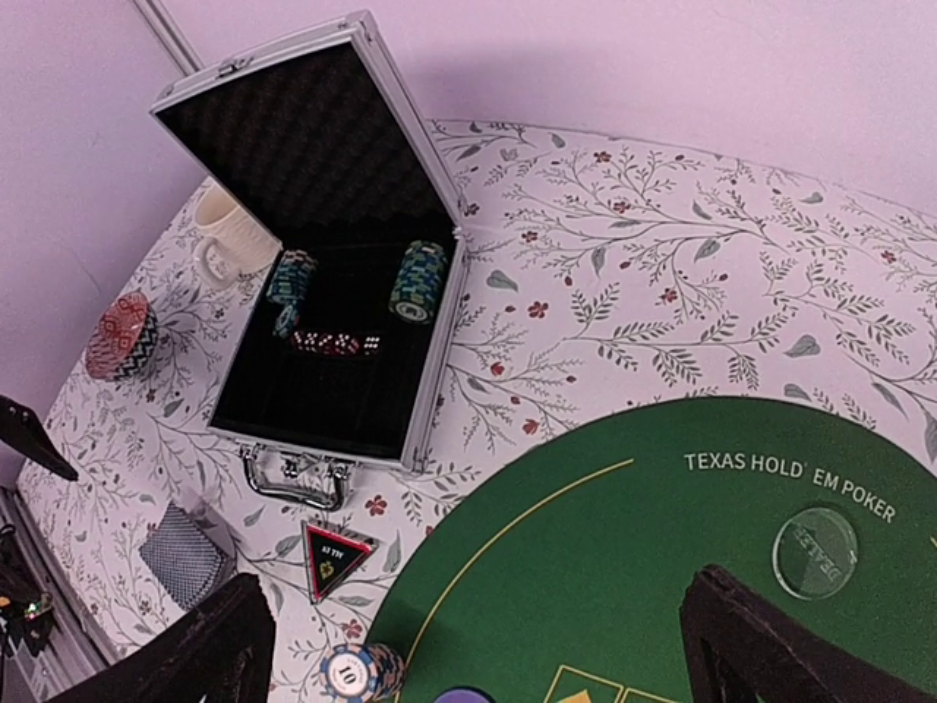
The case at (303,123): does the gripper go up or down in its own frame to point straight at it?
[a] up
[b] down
a
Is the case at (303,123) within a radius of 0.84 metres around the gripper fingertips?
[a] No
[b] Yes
b
